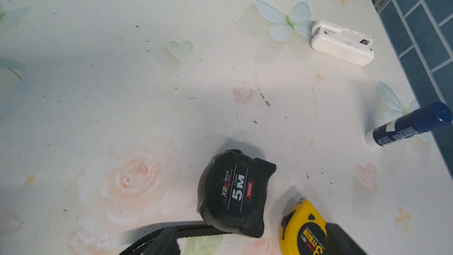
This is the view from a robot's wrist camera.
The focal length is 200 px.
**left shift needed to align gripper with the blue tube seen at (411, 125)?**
No.

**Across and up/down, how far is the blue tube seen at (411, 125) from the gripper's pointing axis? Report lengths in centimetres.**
The alignment correction needed for the blue tube seen at (411, 125) in the tool frame is 19.0 cm to the right and 2.4 cm down.

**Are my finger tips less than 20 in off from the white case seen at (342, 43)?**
Yes.

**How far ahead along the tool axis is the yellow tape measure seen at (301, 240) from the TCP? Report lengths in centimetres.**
To be level with the yellow tape measure seen at (301, 240), the gripper must still advance 6.7 cm.

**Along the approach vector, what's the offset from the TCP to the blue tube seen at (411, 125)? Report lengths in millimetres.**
The forward offset of the blue tube seen at (411, 125) from the gripper's fingertips along the gripper's axis is 147 mm.

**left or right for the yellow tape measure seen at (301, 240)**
For alignment with the yellow tape measure seen at (301, 240), the direction of travel is right.

